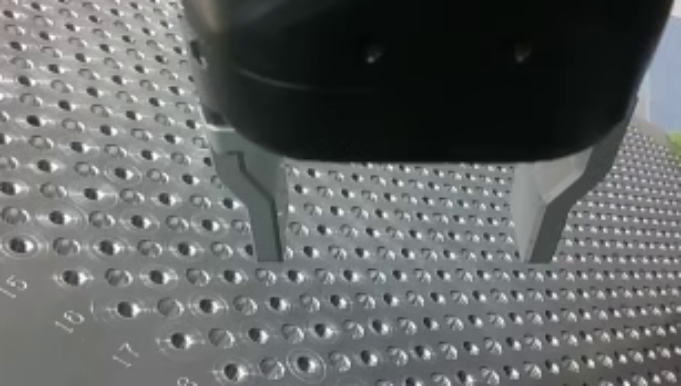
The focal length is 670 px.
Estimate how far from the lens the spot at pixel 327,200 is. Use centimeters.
I'd say 32.5 cm.

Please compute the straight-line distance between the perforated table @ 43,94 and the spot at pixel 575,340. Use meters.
Somewhere around 0.270 m.

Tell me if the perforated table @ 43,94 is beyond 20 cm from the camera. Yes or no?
Yes.

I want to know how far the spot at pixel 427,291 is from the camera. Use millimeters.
Roughly 304 mm from the viewpoint.

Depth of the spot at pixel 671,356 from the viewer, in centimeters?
Roughly 36.1 cm from the viewpoint.

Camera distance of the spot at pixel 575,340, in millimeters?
Depth: 330 mm.

